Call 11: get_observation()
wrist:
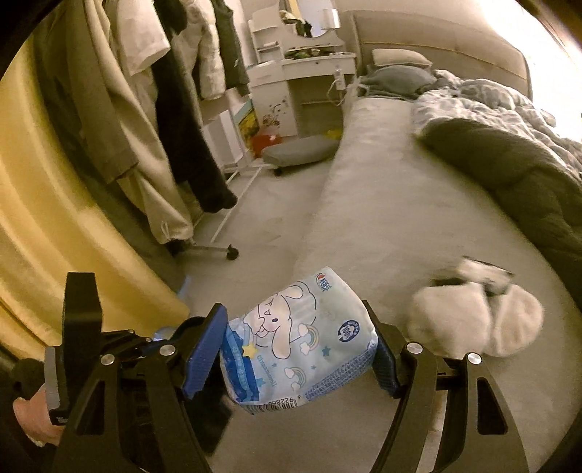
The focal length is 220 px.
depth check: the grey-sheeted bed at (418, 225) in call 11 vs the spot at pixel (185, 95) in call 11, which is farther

the spot at pixel (185, 95) in call 11

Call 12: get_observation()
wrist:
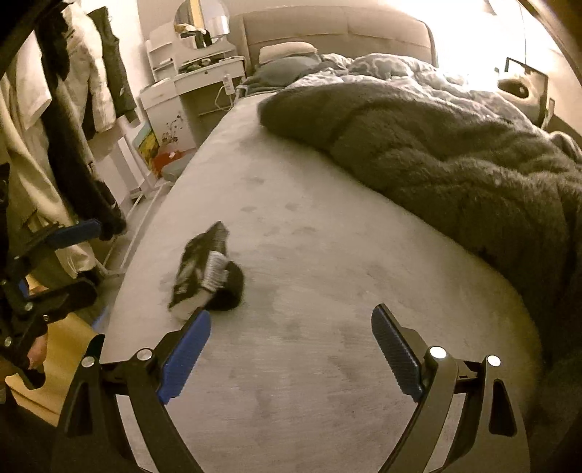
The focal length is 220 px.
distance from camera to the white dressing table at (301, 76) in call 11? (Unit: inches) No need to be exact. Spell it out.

forty-six inches

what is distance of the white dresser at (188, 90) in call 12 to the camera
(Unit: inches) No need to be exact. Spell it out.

forty-four inches

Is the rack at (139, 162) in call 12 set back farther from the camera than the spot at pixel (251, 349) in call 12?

yes

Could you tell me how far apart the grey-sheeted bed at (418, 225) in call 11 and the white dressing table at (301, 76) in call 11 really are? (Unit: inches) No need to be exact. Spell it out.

fifty-seven inches

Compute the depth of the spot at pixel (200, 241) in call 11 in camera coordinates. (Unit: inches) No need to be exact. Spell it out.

thirty-seven inches

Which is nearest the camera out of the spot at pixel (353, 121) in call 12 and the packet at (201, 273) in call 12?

the packet at (201, 273) in call 12

